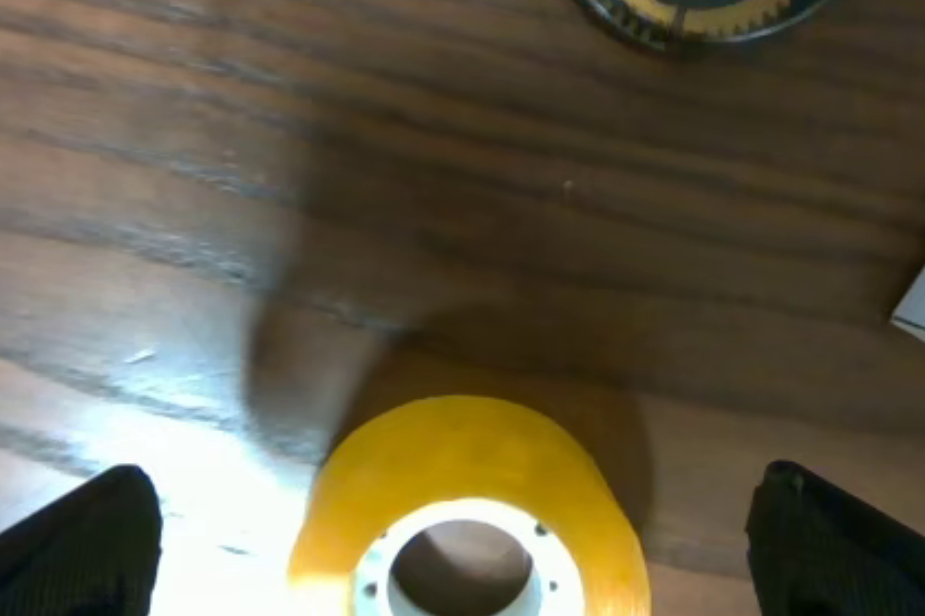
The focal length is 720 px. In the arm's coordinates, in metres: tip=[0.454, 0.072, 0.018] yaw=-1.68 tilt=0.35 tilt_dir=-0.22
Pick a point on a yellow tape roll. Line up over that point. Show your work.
Yellow tape roll: at (469, 451)
Going straight down, the gripper lands at: (442, 496)
Error right in the picture: about 0.004 m
Error up in the picture: about 0.006 m
Picture right, in the arm's axes = (cos(yaw), sin(yaw)) = (cos(-1.68), sin(-1.68)) = (-0.109, -0.994)
Picture up, in the arm's axes = (-sin(yaw), cos(yaw)) = (0.994, -0.109)
Move = error right * picture right + error up * picture up = 0.004 * (-0.109, -0.994) + 0.006 * (0.994, -0.109) = (0.006, -0.005) m
Target = tip + move = (0.454, 0.072) + (0.006, -0.005) = (0.460, 0.067) m
Distance to move = sqrt(0.006^2 + (-0.005)^2) = 0.008 m
Lined up to begin with (within 0.02 m)? 0.008 < 0.02, so yes
